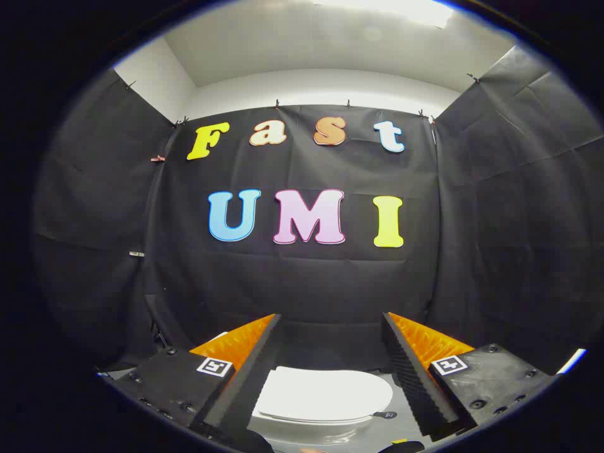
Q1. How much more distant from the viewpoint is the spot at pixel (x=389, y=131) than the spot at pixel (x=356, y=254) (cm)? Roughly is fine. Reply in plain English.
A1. The spot at pixel (x=389, y=131) sits 21 cm further back.

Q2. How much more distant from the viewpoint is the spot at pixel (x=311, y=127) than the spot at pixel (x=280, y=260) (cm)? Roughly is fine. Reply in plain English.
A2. The spot at pixel (x=311, y=127) sits 24 cm further back.

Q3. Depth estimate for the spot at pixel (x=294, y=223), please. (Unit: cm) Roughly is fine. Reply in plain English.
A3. I'd say 103 cm.

